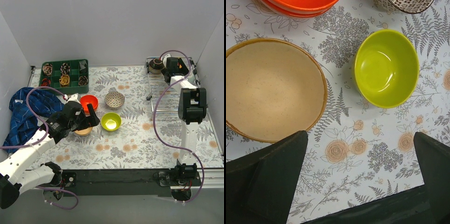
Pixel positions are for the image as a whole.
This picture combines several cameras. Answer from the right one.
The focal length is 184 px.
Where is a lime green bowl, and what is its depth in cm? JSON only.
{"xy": [386, 68], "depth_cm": 31.4}
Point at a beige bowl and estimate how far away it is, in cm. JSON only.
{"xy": [267, 88], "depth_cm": 23.6}
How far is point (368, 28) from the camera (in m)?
0.30
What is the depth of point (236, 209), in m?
0.07
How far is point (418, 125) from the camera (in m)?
0.38
